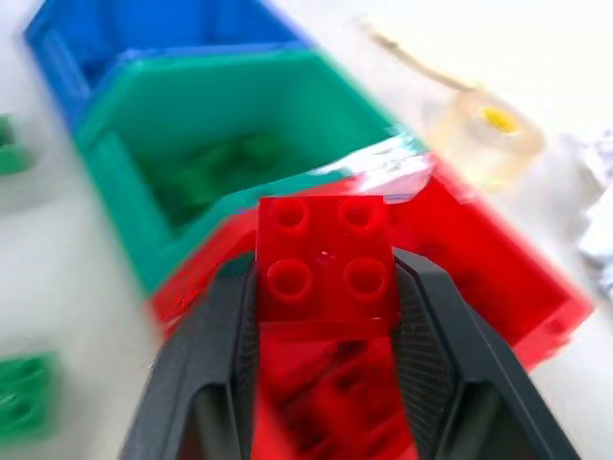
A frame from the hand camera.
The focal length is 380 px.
What's the distance from my viewpoint to the red block at pixel (325, 253)? Answer: 8.7cm.
What depth does the camera see the point at (367, 178) at? Answer: 20.6cm.
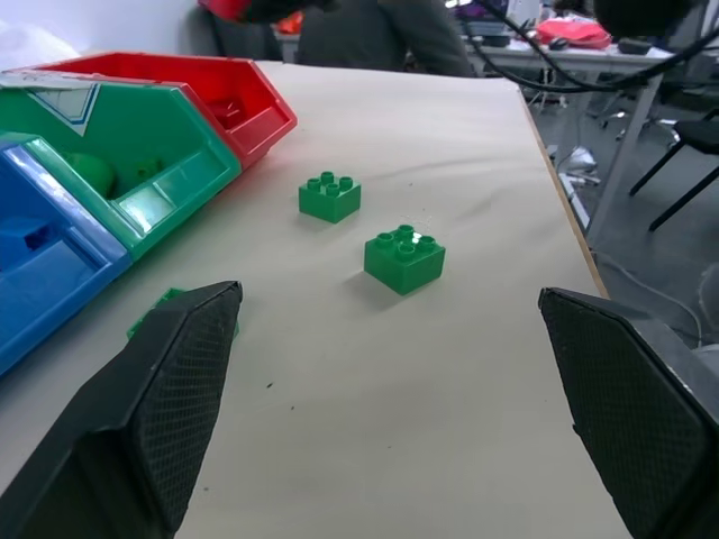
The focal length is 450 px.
What's the distance from my viewpoint to the point at (155, 96)? Answer: 28.5cm.
What depth does the camera see the green bin at pixel (158, 197) at? Answer: 23.8cm.
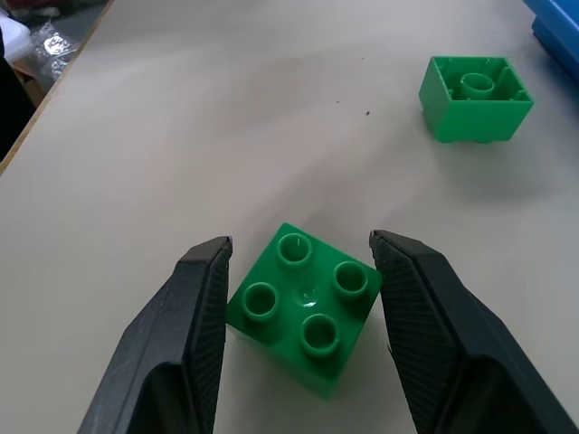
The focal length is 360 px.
What's the distance from my viewpoint to the green block at pixel (305, 307)? Answer: 8.9cm.
What depth does the camera see the point at (431, 141) at? Answer: 14.8cm.
